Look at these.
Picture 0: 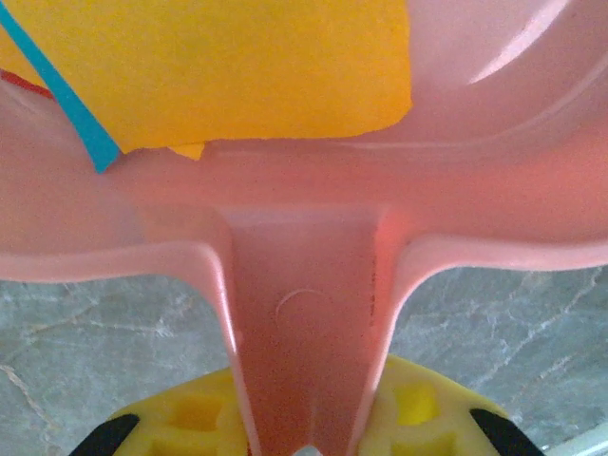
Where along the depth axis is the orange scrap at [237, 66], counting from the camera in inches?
2.4
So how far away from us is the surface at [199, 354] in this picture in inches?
4.7
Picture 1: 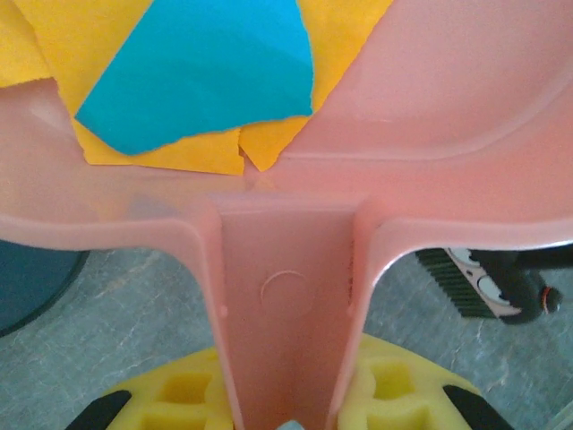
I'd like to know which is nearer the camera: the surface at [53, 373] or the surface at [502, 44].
surface at [502, 44]
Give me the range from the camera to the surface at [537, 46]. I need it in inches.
2.9
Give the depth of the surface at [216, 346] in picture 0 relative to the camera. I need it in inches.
4.6
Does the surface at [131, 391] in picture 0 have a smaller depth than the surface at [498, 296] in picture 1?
Yep.
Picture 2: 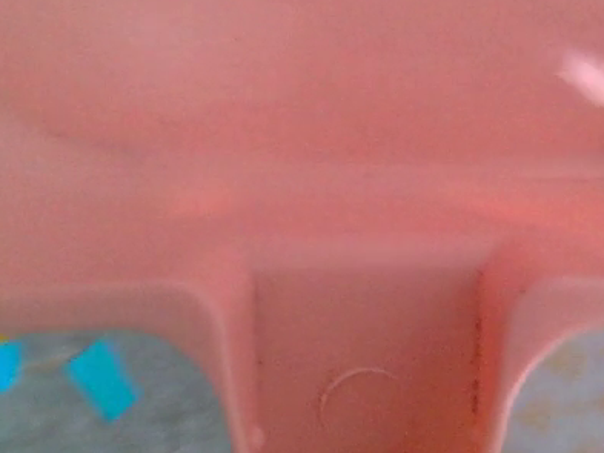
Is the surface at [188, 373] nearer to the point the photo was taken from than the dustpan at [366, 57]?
Nope.
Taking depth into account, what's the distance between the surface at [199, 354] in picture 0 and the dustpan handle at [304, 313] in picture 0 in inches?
2.8
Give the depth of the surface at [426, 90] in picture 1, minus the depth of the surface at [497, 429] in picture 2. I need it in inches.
0.8
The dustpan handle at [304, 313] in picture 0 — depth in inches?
2.5
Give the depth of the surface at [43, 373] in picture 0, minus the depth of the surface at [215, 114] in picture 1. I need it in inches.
1.9
